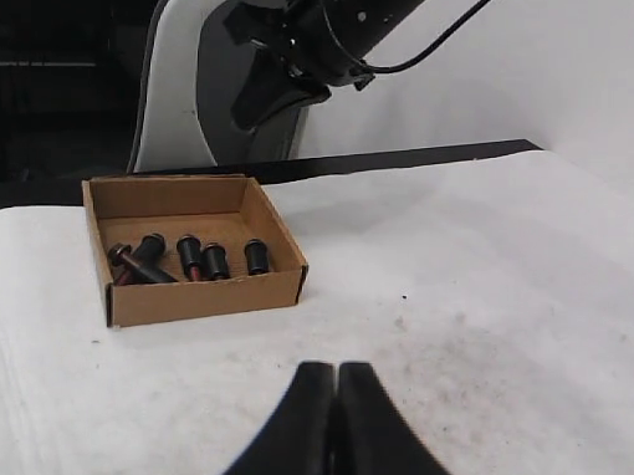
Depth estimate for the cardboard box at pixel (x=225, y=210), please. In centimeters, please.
Approximately 60.7 cm.
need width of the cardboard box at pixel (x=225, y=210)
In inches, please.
6.2 in or so.
